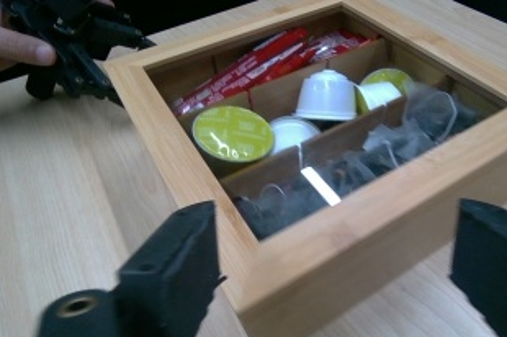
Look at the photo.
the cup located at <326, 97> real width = 4 centimeters.
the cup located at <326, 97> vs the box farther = The cup.
